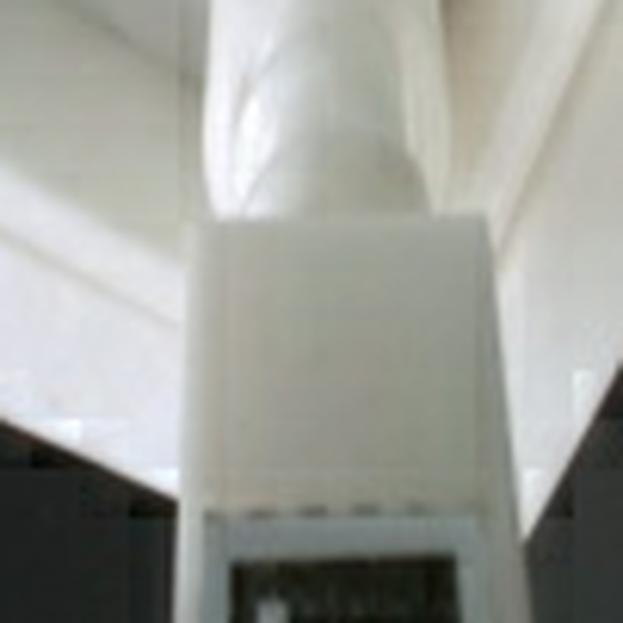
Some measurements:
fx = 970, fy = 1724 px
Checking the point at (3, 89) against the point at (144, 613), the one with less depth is the point at (3, 89).
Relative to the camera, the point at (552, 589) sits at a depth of 8 inches.
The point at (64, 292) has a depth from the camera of 5 inches.
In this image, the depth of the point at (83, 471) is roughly 8 inches.
